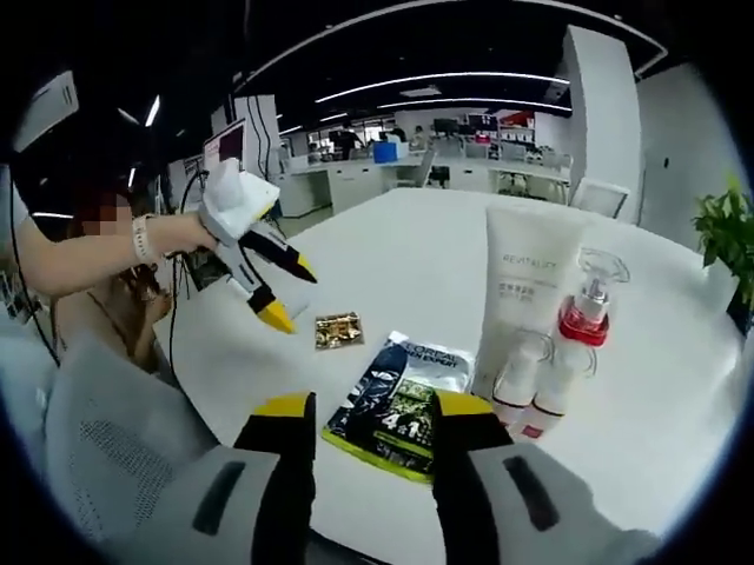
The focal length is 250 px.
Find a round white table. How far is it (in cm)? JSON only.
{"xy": [412, 253], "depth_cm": 50.9}
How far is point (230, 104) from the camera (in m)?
0.509
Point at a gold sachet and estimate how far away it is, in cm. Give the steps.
Pixel: (338, 331)
Edges: (315, 334), (362, 327)
Size in the image = √((362 - 315)² + (334 - 327)²) = 48 px
Actual size ≈ 6.5 cm
Depth = focal length × actual size / size in the image = 250 × 6.5 / 48 = 33.9 cm
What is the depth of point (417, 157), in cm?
278.3
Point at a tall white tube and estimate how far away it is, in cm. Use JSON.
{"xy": [526, 283], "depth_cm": 12.4}
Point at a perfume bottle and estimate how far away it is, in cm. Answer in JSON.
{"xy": [586, 313], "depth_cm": 11.0}
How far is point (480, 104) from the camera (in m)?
3.806
